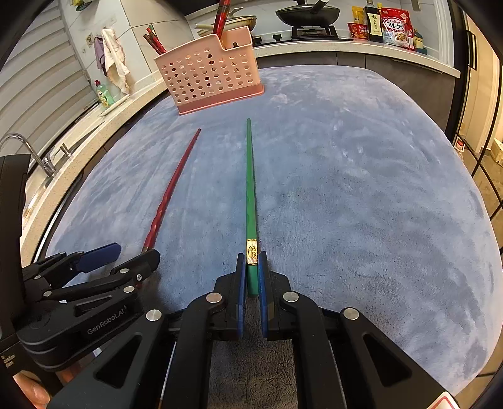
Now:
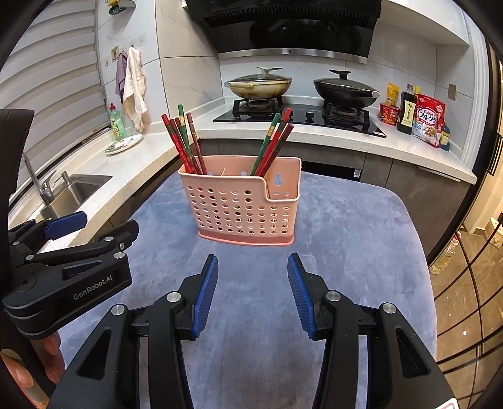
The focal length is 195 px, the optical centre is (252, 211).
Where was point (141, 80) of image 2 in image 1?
[119, 50]
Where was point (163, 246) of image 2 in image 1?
[148, 132]
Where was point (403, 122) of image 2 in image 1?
[372, 32]
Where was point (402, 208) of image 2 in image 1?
[375, 74]
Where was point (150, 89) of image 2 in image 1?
[128, 55]
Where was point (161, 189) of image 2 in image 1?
[148, 112]
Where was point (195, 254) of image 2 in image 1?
[175, 123]
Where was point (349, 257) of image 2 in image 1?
[320, 91]
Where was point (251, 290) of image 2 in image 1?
[223, 122]
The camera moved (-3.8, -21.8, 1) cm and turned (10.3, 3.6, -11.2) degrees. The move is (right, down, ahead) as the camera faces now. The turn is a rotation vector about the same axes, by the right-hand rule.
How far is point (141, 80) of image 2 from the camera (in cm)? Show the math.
Same point in image 1: (119, 50)
Lens distortion: too large to triangulate
Depth by eye ~ 61.9 cm
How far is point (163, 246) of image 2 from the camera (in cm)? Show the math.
Same point in image 1: (148, 132)
Lens distortion: too large to triangulate
Depth by eye ~ 35.6 cm
